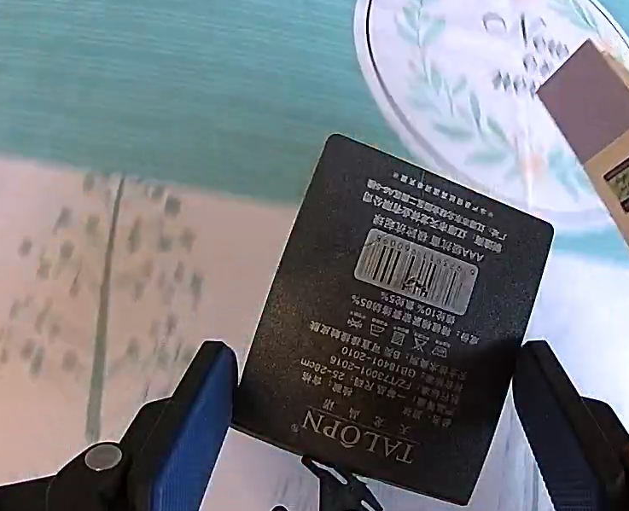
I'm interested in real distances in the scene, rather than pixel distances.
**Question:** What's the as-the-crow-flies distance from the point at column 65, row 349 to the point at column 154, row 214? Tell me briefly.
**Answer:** About 65 mm.

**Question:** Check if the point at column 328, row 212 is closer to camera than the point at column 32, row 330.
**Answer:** Yes

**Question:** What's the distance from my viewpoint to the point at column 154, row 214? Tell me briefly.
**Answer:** Approximately 204 mm.

